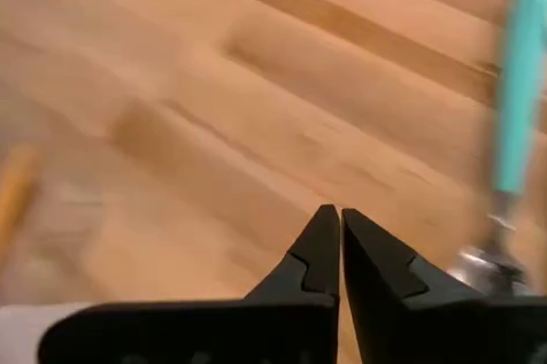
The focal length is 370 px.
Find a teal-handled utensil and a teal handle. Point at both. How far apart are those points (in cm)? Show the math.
Teal-handled utensil: at (486, 268), depth ≈ 18.4 cm
Teal handle: at (528, 38), depth ≈ 18.5 cm
Gap across the image ≈ 11.7 cm
Depth gap = 18.5 - 18.4 = 0.1 cm
Straight-line distance = √(gap across the image² + depth gap²) = √(11.7² + 0.1²) = 11.7 cm
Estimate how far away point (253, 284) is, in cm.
21.1
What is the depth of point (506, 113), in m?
0.187
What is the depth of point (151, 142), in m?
0.242
